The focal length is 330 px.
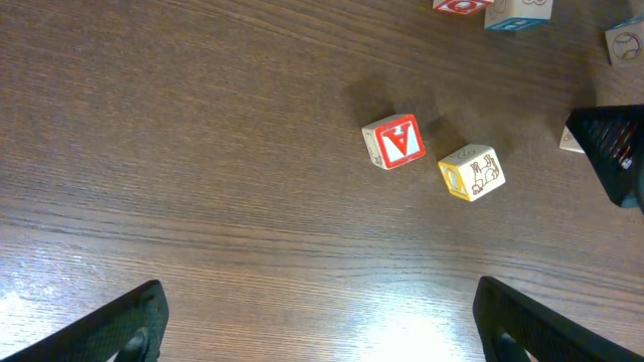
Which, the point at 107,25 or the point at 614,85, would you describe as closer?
the point at 107,25

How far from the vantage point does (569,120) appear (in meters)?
0.252

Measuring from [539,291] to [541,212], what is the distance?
7.7 centimetres

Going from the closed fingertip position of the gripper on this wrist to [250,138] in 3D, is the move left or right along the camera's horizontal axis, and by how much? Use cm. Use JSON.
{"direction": "left", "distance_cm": 5.1}

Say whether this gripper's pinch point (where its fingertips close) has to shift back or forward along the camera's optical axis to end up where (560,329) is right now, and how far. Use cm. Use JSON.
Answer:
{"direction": "back", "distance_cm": 3.1}

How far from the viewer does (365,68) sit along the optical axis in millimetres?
238

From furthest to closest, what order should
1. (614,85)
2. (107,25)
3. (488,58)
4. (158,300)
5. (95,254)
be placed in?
(614,85)
(488,58)
(95,254)
(107,25)
(158,300)

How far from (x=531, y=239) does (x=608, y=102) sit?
134 mm

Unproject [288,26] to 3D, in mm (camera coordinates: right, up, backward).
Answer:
(-24, 107, -225)

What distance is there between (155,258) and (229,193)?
73mm

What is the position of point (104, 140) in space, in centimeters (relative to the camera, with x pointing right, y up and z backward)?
(-14.8, 2.8, -21.9)

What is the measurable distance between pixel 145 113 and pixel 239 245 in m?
0.114

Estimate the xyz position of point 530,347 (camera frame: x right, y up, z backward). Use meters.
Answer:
(0.046, -0.036, -0.071)

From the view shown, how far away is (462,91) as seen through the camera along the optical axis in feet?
0.830

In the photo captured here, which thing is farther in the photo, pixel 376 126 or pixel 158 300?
pixel 376 126

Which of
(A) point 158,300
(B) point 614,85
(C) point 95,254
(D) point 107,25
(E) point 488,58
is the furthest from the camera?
(B) point 614,85

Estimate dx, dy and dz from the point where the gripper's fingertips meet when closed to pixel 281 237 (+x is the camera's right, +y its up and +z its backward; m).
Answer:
(-0.031, -0.009, -0.156)

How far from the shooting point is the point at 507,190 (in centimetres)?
27.6

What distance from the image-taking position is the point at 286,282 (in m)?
0.259

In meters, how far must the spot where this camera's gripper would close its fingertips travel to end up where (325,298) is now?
0.182

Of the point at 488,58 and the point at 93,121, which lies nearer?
the point at 93,121

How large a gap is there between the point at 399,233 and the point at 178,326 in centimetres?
18.9

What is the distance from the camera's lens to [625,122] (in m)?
0.210

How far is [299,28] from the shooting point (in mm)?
226

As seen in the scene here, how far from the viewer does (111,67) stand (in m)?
0.212

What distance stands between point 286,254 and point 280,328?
6.4cm

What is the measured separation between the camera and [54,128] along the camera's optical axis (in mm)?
213
